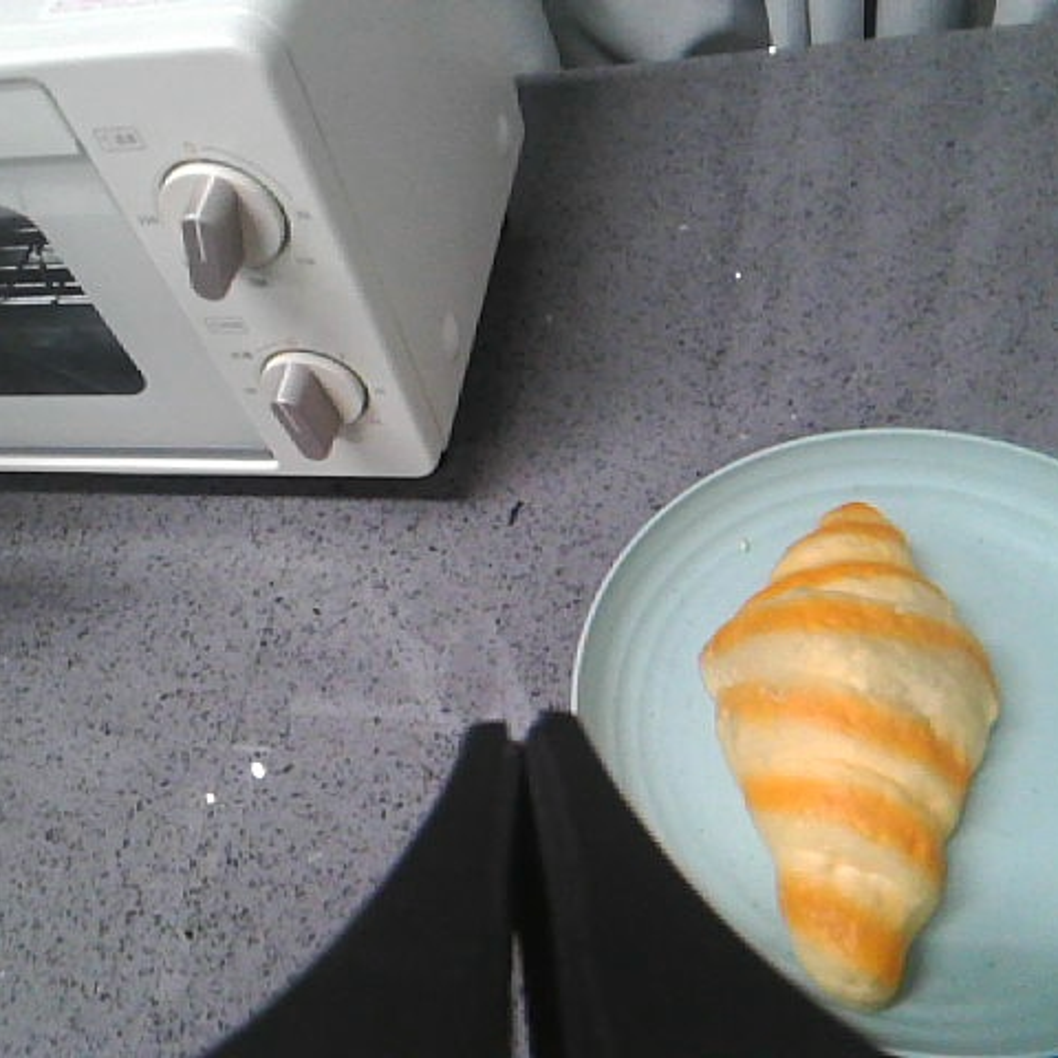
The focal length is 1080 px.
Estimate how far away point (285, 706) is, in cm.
38.6
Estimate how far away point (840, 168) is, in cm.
50.2
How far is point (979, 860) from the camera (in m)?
0.309
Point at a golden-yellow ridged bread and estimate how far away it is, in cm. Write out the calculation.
Location: (849, 682)
Opposite edges: (797, 543), (932, 916)
Apparent size = sqrt((932 - 797)**2 + (916 - 543)**2) = 397 px
Actual size ~ 11.5 cm
Depth = focal length * actual size / apparent size = 1080 * 11.5 / 397 = 31.3 cm
